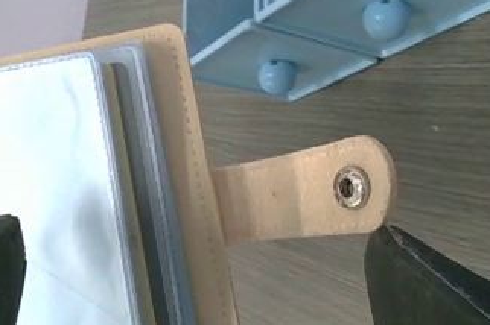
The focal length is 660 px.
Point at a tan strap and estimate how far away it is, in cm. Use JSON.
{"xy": [309, 193], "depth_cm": 16.4}
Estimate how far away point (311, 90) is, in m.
0.37
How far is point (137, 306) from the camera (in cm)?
17.0
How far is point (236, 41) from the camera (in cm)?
30.8
